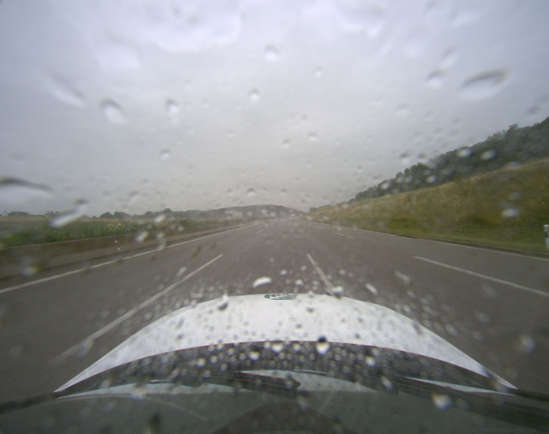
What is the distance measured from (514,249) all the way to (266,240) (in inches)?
456

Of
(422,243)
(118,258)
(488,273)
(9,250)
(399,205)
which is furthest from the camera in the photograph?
(399,205)

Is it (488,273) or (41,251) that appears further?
(41,251)

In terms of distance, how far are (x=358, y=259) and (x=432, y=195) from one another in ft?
74.8

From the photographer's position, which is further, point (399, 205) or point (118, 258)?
point (399, 205)

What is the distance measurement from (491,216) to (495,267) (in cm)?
1144

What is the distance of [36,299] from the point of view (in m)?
4.16

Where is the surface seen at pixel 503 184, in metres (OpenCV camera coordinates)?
(17.79, -2.41, 16.22)

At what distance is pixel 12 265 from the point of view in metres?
5.65

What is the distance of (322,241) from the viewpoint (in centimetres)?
1252

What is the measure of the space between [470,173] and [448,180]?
3.03 meters

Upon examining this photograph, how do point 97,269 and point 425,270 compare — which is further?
point 97,269

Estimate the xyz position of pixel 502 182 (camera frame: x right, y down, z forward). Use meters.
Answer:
(18.26, -2.70, 16.73)

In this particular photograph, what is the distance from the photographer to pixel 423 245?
10.1 meters

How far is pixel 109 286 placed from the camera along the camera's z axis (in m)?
4.92

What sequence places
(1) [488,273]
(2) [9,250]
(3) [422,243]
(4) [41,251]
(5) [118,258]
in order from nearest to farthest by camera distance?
(1) [488,273]
(2) [9,250]
(4) [41,251]
(5) [118,258]
(3) [422,243]

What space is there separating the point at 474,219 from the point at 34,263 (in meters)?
23.1

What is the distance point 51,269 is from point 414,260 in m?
11.7

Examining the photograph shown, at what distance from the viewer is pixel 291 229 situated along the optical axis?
2439cm

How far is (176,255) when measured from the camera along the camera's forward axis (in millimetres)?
8738

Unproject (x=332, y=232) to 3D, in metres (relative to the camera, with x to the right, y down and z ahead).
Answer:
(4.82, 1.52, 18.48)

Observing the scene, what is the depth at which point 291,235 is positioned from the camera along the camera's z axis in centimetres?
1679

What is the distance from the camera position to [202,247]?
10.8 metres
